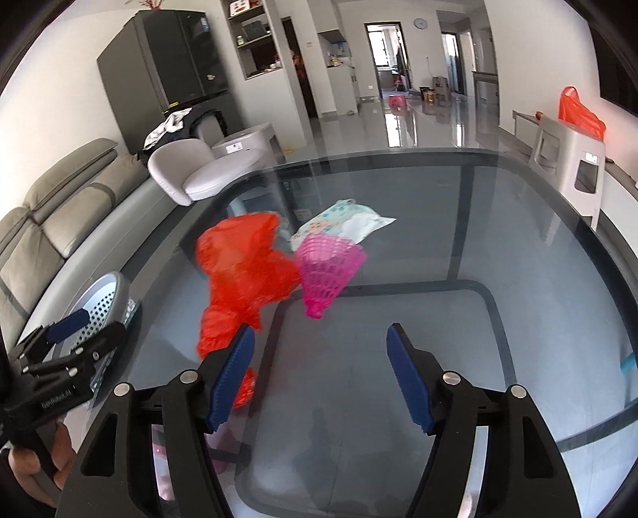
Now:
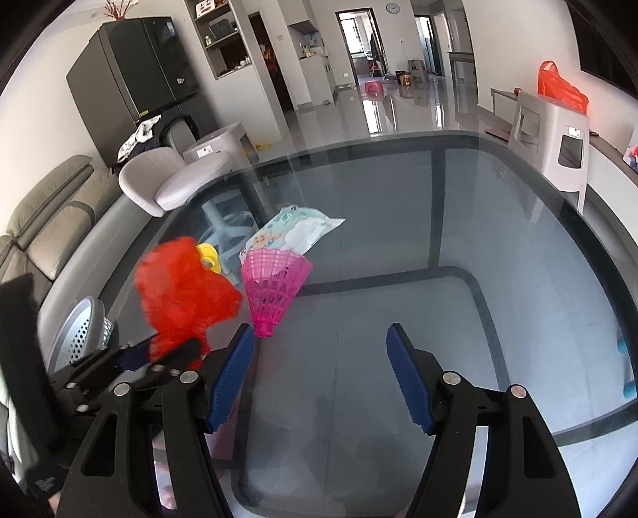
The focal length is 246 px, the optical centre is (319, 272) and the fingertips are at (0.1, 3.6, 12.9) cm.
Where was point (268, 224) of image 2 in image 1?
[323, 213]
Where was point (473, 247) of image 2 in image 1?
[490, 264]
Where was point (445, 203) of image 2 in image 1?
[469, 219]
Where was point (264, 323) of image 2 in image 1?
[316, 304]
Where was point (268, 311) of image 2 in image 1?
[321, 293]
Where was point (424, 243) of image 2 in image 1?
[445, 256]
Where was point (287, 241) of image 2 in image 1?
[344, 230]
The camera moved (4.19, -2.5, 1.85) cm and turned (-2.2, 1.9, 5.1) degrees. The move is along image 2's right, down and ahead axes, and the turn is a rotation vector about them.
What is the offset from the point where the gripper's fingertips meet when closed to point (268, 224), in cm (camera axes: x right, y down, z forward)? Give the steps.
Same point in image 1: (323, 213)
Lens distortion: small
Without the rotation = (323, 213) rotated by (2.2, -1.9, -5.1) degrees = (309, 203)
Disparity in x = 309 - 268 = 41 px
Pixels from centre = 309 - 319 = -10 px
Depth = (focal length * move right - pixels from centre * move ahead) / disparity = (246 * 4.19 - (-10) * 1.85) / 41 = (1030.74 - (-18.5)) / 41 = 1049.24 / 41 = 25.6 cm
Right of the camera ≈ -5.5 cm
Down from the camera ≈ -5.1 cm
Offset = (right, down, depth) - fingertips = (-5.5, -5.1, 25.6) - (0.1, 3.6, 12.9) = (-5.6, -8.7, 12.7) cm
Would the fingertips close on that exact spot? no
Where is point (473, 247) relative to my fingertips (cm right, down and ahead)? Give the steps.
Same point in image 1: (490, 264)
Lens distortion: too large to triangulate
Depth ≈ 21.8 cm
Right of the camera ≈ 15.9 cm
Down from the camera ≈ -2.6 cm
Offset = (right, down, depth) - fingertips = (15.9, -2.6, 21.8) - (0.1, 3.6, 12.9) = (15.8, -6.2, 8.9) cm
Would the fingertips close on that exact spot? no
